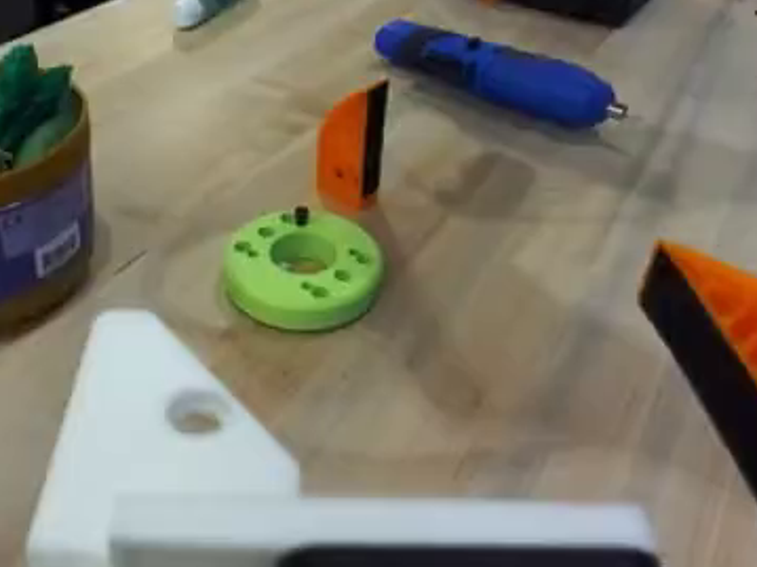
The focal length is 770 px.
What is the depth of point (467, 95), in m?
0.636
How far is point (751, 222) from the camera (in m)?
0.494
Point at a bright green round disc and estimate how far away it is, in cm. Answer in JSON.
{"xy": [302, 264], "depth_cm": 45.0}
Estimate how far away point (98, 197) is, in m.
0.511
